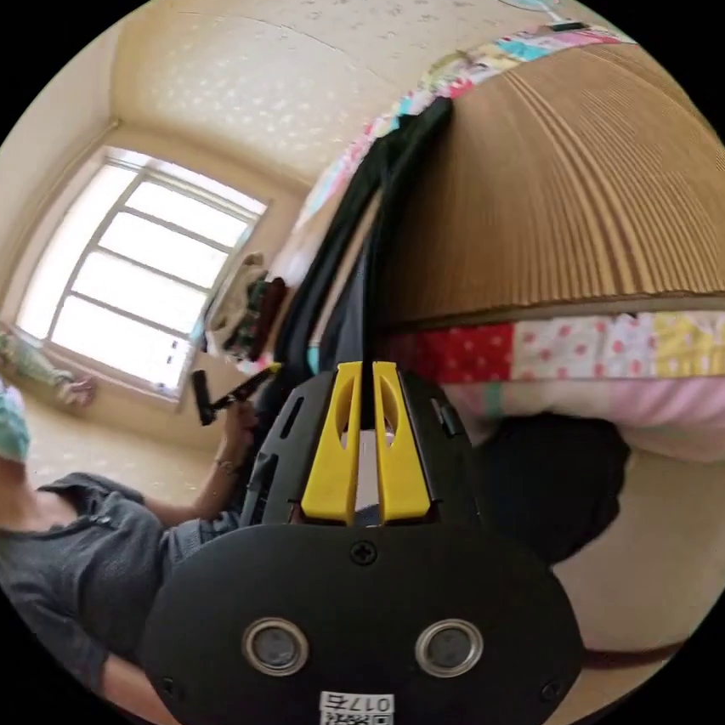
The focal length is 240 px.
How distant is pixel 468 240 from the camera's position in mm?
209

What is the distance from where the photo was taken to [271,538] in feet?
0.144

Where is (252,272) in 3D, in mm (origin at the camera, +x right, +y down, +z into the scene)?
(-363, -301, 706)

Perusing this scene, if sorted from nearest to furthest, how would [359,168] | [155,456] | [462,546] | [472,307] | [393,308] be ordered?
[462,546] < [472,307] < [393,308] < [359,168] < [155,456]

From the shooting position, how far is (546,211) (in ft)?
0.484

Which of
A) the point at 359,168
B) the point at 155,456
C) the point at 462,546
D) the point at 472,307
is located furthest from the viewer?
the point at 155,456

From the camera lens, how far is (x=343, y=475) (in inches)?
2.61

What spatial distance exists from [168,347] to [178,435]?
60.4cm

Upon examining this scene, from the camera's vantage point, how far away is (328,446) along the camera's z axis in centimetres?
7.5

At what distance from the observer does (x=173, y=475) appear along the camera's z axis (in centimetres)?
89.4

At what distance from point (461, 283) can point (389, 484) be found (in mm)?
193

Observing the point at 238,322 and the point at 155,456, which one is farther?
the point at 155,456

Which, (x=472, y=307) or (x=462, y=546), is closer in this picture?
(x=462, y=546)

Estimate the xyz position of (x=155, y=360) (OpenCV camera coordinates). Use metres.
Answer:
(-1.406, -0.021, 1.245)

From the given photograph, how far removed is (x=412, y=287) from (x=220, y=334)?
0.618 metres

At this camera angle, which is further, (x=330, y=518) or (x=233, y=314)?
(x=233, y=314)

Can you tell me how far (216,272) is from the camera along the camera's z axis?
5.005 ft

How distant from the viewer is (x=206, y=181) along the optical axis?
1283mm

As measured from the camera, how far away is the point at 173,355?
132.0 centimetres

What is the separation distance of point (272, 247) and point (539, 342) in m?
1.887

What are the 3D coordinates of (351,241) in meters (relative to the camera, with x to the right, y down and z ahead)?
(-0.023, -0.253, 0.460)

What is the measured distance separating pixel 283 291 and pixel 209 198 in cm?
161.4

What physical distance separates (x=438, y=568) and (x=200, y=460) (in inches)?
64.79
